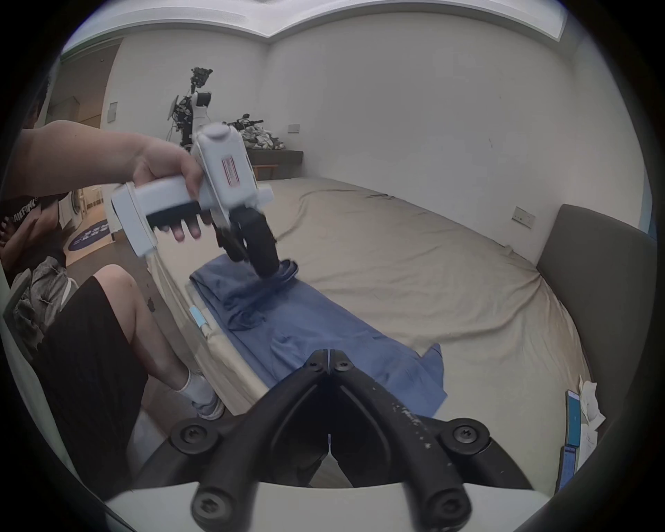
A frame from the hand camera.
3D dist the surface at (x=286, y=363) to the surface at (x=256, y=337) (m): 0.059
the surface at (x=471, y=326) observed depth (m): 0.350
the surface at (x=392, y=229) z-depth (m): 0.770
